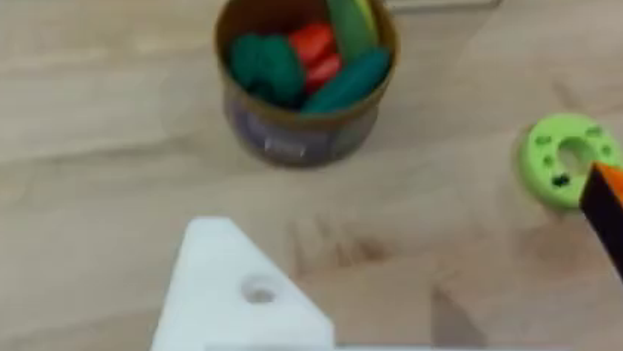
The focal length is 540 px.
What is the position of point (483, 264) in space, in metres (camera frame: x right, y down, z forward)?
(0.141, 0.073, 0.439)

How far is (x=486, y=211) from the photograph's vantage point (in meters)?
0.458

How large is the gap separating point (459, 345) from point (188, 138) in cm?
27.8

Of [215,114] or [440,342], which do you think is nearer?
[440,342]

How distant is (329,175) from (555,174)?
0.635ft

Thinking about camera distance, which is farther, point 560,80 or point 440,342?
point 560,80

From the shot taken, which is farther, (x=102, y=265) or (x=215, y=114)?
(x=215, y=114)

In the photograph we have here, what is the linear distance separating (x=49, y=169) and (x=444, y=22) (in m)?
0.391

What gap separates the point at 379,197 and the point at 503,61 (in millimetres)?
199

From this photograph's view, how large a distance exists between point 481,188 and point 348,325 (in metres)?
0.167

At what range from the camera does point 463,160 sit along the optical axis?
0.477 metres

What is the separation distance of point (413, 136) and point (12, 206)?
0.337 metres

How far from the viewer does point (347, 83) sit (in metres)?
0.397

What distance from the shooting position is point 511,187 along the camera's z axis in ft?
1.540

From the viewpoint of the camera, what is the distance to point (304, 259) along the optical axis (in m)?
0.432

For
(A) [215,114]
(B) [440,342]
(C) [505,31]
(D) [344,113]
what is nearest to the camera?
(D) [344,113]

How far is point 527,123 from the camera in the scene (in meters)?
0.497

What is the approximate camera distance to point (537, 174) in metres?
0.454

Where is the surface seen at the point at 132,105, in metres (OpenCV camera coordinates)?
(-0.157, -0.061, 0.478)

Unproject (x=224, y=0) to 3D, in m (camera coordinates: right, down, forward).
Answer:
(-0.086, -0.173, 0.531)

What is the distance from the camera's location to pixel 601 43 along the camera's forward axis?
0.542m

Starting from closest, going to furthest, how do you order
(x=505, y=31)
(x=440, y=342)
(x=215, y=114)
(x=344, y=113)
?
(x=344, y=113) → (x=440, y=342) → (x=215, y=114) → (x=505, y=31)

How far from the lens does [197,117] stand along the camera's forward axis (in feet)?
1.568
